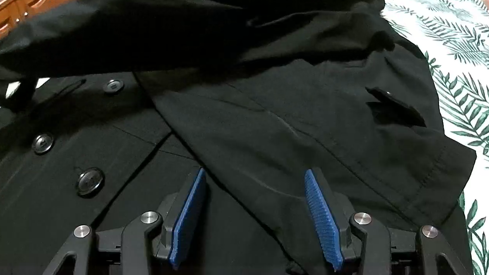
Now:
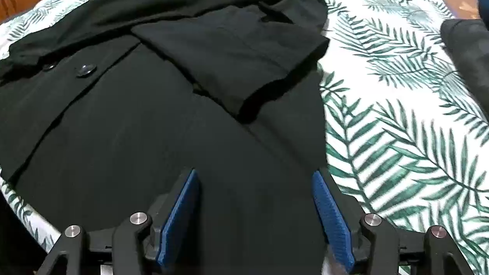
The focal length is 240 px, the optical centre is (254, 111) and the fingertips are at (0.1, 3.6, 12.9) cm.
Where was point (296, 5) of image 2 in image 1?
[390, 64]
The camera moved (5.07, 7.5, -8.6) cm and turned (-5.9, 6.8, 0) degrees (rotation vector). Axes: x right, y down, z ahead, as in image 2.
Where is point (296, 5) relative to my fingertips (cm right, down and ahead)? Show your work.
In image 1: (390, 64)
Lens distortion: too large to triangulate
Estimated depth ≈ 28.8 cm
Right of the camera ≈ 5.5 cm
Down from the camera ≈ -13.8 cm
From the fingertips = (right, down, depth) - fingertips = (5.5, -13.8, 28.8) - (0.1, 3.6, 12.9) = (5.4, -17.4, 15.9) cm
Would the fingertips close on that exact spot? no
